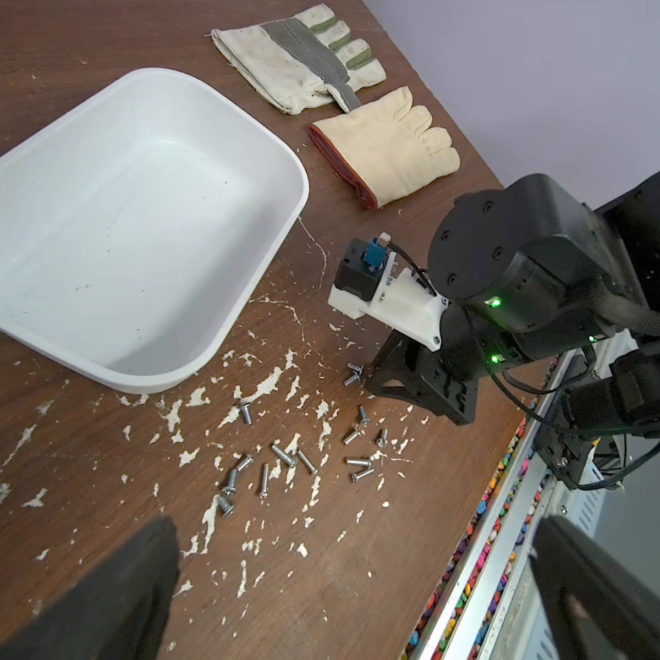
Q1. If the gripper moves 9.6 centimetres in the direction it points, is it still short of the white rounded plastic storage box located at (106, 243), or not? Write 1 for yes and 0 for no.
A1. 1

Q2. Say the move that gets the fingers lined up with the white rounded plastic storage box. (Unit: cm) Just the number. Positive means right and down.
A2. -19.2, -1.0

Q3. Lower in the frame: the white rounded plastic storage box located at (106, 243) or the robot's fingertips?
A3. the robot's fingertips

